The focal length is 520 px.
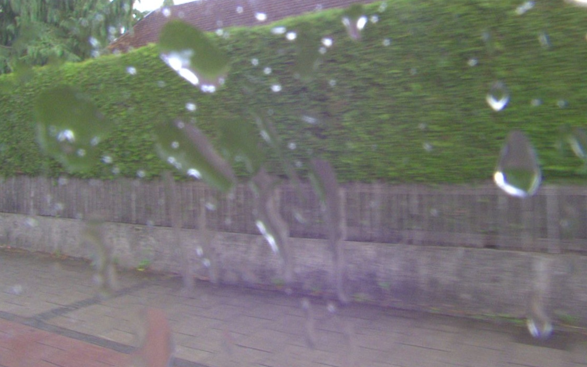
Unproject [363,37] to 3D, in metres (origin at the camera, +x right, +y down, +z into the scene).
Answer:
(0.64, -1.28, 4.65)

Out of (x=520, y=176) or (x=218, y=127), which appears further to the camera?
(x=218, y=127)

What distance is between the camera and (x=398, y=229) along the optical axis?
181 inches

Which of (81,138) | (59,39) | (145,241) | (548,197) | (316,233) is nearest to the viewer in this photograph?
(548,197)

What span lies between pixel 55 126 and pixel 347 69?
4.50 m

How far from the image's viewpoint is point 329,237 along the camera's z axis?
497 centimetres

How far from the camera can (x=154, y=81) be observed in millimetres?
6062

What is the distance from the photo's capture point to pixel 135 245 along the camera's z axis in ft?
20.8

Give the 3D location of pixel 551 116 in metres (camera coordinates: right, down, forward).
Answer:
(1.96, -0.49, 3.86)

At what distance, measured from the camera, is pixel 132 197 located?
6482 mm

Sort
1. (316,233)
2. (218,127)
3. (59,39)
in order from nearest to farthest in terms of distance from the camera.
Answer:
(316,233) < (218,127) < (59,39)

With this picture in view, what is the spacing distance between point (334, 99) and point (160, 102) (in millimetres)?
2236

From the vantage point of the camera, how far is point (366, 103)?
4.66 meters

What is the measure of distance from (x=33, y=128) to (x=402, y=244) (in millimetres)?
5673

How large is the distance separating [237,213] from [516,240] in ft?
9.19

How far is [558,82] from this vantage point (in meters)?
3.83

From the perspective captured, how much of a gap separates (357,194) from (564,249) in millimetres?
1756

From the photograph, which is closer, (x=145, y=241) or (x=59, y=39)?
(x=145, y=241)

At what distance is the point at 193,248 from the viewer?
582 centimetres

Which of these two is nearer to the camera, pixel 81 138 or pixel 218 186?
pixel 218 186

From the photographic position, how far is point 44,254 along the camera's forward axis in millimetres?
7283

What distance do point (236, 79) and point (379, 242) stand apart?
2188 mm

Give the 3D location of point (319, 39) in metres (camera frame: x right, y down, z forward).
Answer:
(0.25, -1.32, 4.87)
